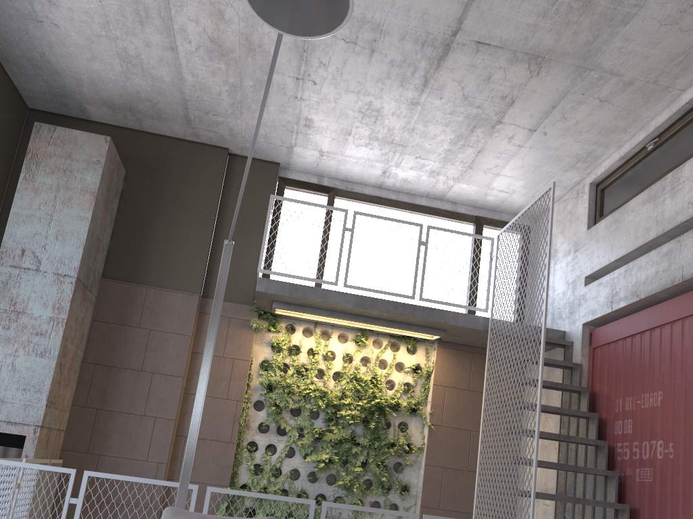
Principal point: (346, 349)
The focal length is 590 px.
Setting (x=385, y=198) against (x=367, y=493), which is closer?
(x=367, y=493)

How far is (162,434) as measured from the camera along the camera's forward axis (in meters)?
6.79

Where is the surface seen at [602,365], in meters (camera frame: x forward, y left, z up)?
(6.35, -2.74, -0.18)

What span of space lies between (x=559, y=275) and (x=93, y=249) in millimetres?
5534

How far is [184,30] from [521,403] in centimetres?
475

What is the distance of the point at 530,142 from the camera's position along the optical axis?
21.7 ft

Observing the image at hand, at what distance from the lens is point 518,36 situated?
5.14 metres

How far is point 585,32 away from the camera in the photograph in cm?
499

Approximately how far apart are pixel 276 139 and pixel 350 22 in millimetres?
2235

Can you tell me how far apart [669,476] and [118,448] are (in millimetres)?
5576

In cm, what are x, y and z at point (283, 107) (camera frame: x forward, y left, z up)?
(659, 70, 269)

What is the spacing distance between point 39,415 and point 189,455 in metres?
2.87

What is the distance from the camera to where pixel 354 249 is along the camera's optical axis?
25.9 feet

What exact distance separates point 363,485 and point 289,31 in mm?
5663

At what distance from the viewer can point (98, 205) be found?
6.50 metres

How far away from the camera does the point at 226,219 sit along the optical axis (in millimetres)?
7540

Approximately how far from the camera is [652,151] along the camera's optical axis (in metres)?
6.06

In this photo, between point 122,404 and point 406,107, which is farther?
point 122,404

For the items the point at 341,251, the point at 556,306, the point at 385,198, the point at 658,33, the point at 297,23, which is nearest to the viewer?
the point at 297,23

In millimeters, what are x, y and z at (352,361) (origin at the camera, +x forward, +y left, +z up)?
(7572, -82, -167)

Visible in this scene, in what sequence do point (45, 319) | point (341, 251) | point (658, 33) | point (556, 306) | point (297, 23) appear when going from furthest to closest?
1. point (556, 306)
2. point (341, 251)
3. point (45, 319)
4. point (658, 33)
5. point (297, 23)

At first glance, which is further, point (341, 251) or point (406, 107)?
point (341, 251)

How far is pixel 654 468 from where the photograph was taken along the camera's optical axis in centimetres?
527
